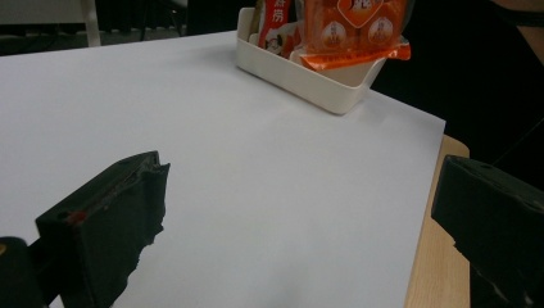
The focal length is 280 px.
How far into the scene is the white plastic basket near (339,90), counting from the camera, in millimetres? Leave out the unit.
398
